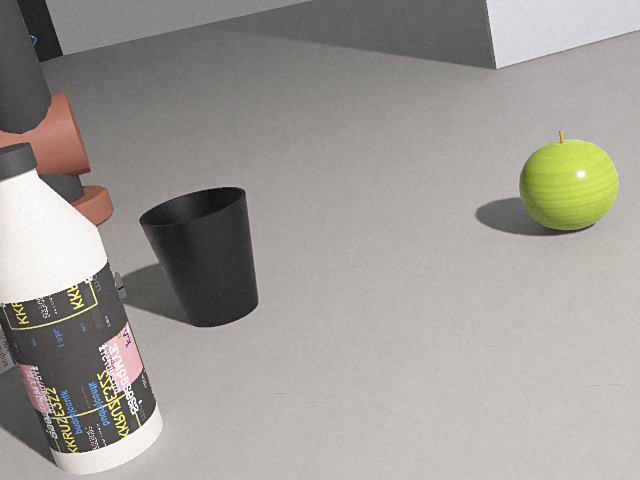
[request] Where along the depth axis is the cup at x=206, y=254, counting from the camera?
A. 33.4 cm
B. 60.6 cm
[reply] B
[request] between the surface at x=538, y=117 and the bottle at x=69, y=326 which is further from camera
A. the bottle at x=69, y=326
B. the surface at x=538, y=117
[reply] B
[request] Which is further into the scene, the surface at x=226, y=459 or the surface at x=63, y=117?
A. the surface at x=226, y=459
B. the surface at x=63, y=117
[reply] B
